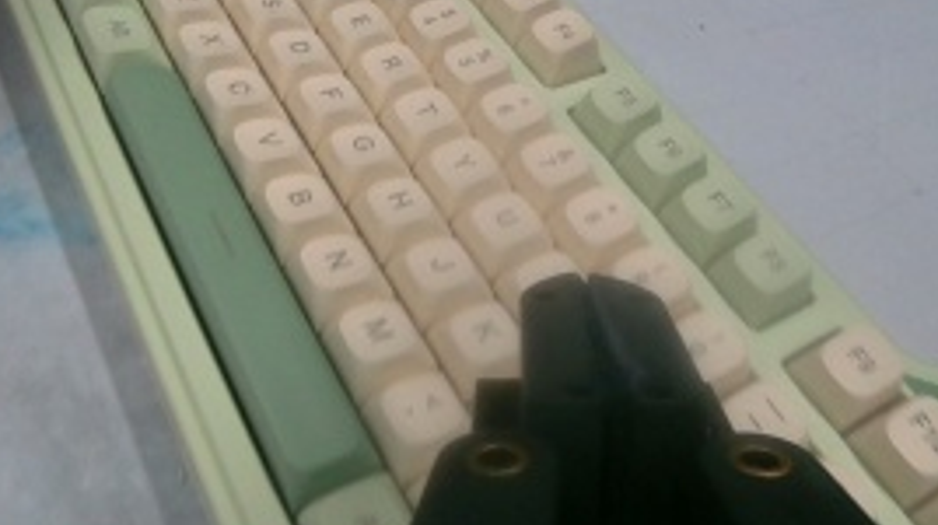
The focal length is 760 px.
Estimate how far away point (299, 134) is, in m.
0.182
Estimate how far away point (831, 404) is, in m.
0.155
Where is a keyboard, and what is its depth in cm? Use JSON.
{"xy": [372, 141], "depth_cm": 17.6}
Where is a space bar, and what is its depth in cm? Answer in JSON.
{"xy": [306, 425], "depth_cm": 13.6}
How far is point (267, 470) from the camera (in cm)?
13.8
